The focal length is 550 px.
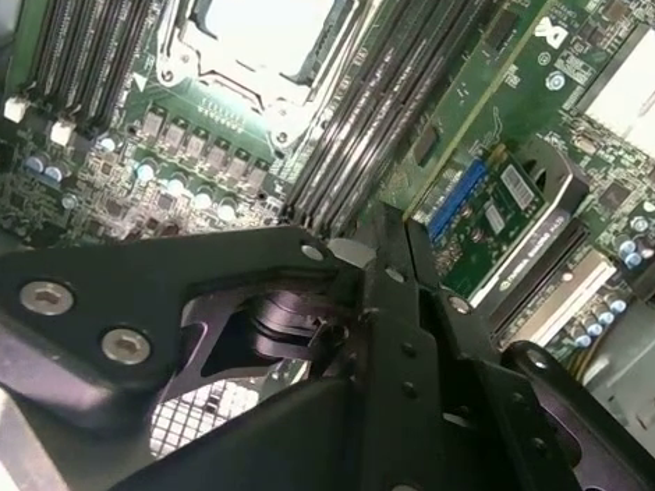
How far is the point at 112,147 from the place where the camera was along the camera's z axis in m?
0.257

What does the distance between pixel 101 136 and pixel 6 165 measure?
54mm

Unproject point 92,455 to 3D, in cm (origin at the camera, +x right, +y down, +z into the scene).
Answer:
(-3.0, 2.6, 7.0)

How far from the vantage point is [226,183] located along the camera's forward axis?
271 millimetres

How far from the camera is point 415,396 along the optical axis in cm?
8.4

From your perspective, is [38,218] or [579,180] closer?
[579,180]

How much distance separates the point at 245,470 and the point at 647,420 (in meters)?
0.254

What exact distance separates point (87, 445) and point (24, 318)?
0.059 feet

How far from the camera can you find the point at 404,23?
0.754 ft

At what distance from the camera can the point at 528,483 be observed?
7.4 cm

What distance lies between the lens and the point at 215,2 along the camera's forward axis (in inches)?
8.90

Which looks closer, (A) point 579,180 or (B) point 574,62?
(A) point 579,180

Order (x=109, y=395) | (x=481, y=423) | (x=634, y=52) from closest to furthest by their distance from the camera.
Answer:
(x=109, y=395) < (x=481, y=423) < (x=634, y=52)

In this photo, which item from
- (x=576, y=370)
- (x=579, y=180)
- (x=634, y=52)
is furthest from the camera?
(x=576, y=370)

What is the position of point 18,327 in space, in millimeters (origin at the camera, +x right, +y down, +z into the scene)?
(-38, 10, 70)

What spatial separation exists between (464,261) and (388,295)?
121 mm

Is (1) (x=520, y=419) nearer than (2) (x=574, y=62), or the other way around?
(1) (x=520, y=419)

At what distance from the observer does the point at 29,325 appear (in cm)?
7.0

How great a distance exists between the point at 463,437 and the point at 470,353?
24mm

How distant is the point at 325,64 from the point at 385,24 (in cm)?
3.0

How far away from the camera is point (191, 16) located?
23.1 cm

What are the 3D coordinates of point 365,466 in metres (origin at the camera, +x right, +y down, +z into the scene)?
(0.005, 0.027, 0.066)

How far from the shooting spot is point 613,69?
0.748 ft
